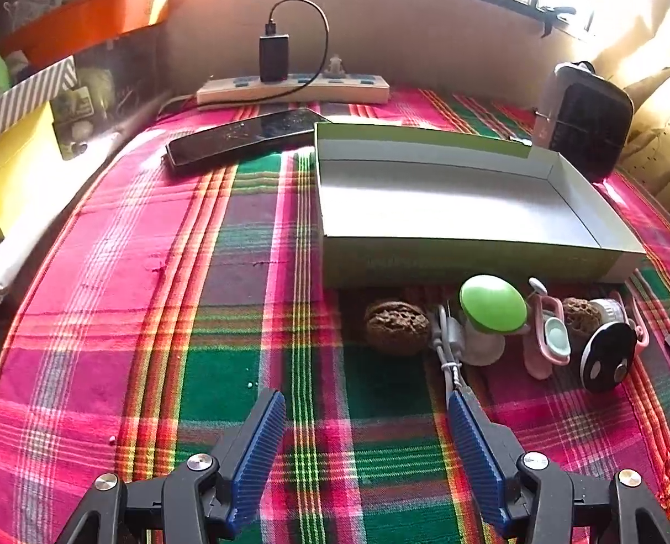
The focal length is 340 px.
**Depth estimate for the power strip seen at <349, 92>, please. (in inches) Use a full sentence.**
The power strip seen at <349, 92> appears at a camera distance of 16.0 inches.

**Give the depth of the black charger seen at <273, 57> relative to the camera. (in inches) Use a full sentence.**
From where the picture was taken, the black charger seen at <273, 57> is about 15.0 inches away.

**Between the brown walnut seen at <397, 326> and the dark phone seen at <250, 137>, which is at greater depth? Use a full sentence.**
Between the brown walnut seen at <397, 326> and the dark phone seen at <250, 137>, the object deeper in the scene is the dark phone.

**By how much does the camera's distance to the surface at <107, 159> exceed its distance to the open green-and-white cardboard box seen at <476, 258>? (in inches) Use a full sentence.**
From the viewpoint, the surface at <107, 159> is farther than the open green-and-white cardboard box seen at <476, 258> by approximately 6.7 inches.

